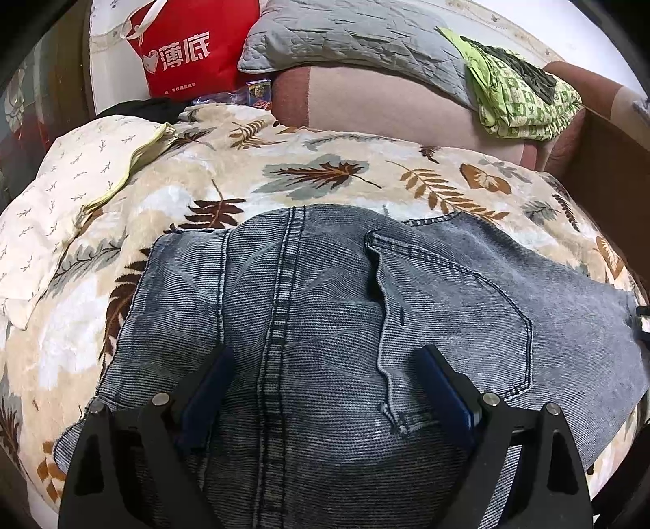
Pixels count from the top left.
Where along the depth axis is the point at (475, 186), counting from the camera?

32.7 cm

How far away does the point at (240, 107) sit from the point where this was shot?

44.9 cm

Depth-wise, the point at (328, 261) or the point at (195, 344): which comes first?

the point at (195, 344)

